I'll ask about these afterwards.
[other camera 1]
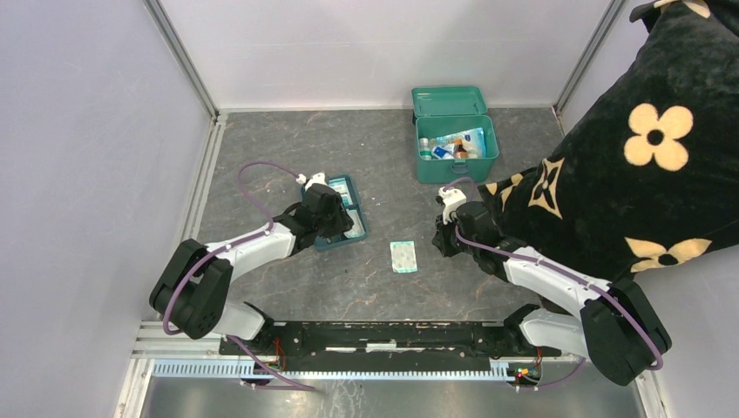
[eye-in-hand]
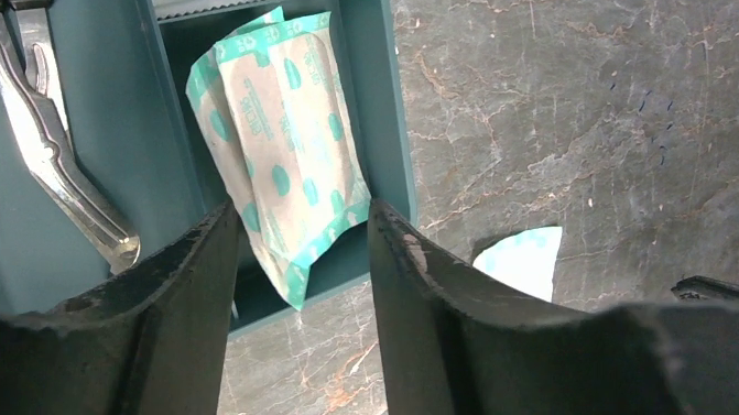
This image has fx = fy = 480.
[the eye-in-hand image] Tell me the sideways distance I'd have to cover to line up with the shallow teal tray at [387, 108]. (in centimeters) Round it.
3 cm to the right.
